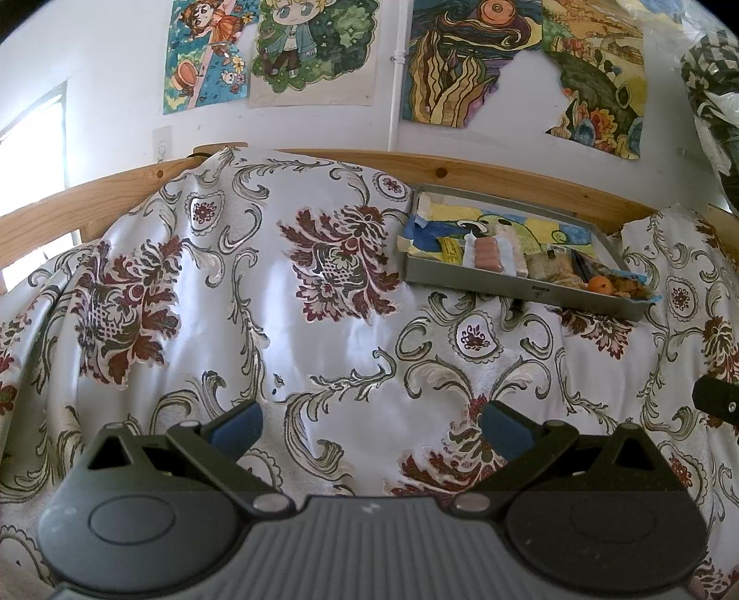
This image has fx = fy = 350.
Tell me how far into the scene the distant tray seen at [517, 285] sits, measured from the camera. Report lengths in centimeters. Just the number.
38.4
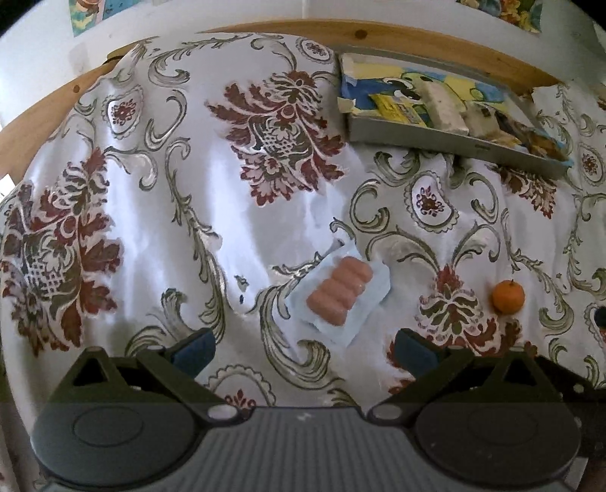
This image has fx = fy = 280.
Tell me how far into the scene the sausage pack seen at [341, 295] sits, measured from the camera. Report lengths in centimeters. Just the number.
23.2
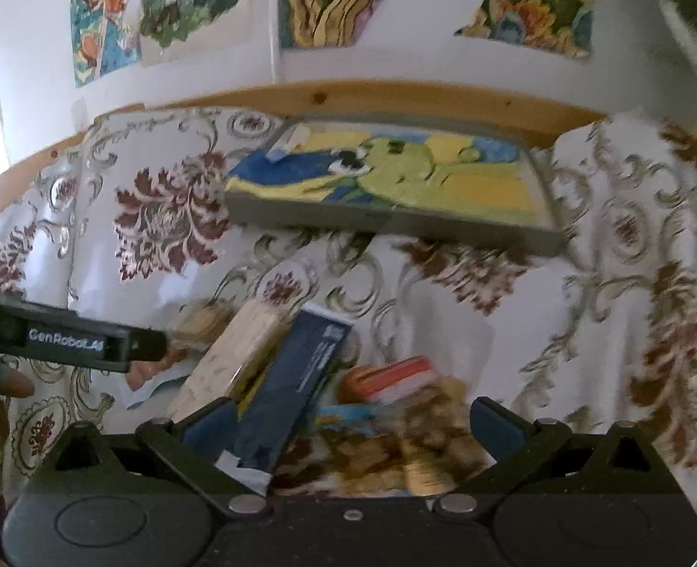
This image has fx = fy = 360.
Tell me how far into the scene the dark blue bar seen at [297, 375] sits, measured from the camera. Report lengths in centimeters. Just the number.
24.8
